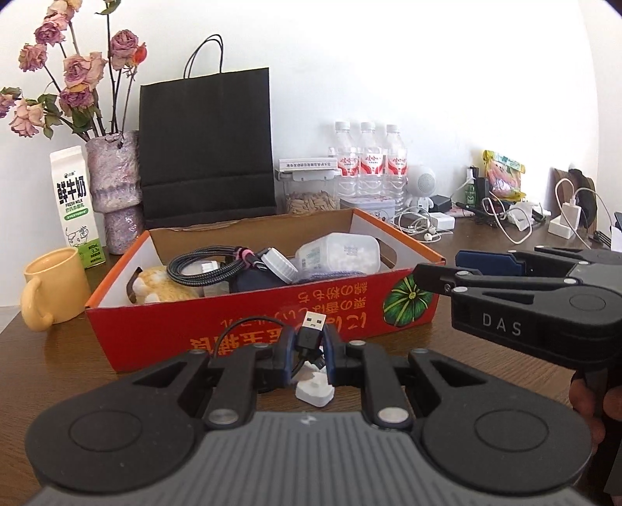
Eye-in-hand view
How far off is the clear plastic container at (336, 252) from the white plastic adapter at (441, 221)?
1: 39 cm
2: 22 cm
1: 39 cm
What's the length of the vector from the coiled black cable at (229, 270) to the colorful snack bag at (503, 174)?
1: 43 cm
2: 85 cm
2: 85 cm
